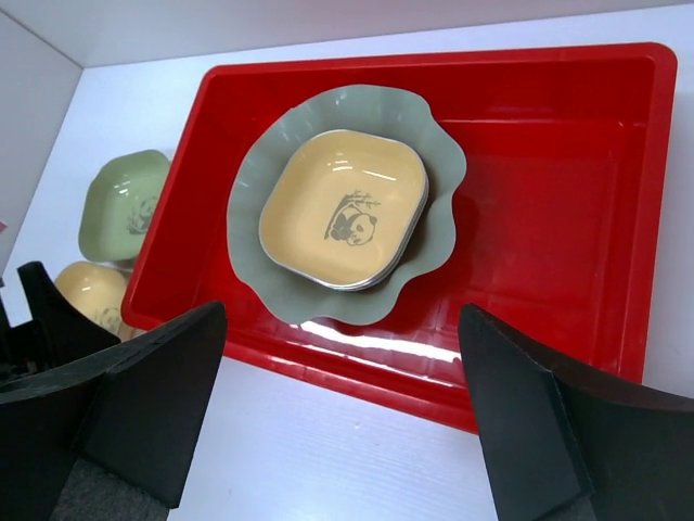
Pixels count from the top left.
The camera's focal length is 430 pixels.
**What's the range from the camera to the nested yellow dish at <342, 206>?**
I'd estimate 16.0 inches.

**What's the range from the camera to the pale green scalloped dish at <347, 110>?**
I'd estimate 15.8 inches.

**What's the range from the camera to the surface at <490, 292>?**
I'd estimate 14.3 inches.

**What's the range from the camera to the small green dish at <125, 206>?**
I'd estimate 22.2 inches.

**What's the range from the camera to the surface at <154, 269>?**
I'd estimate 17.0 inches.

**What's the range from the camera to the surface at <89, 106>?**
I'd estimate 26.5 inches.

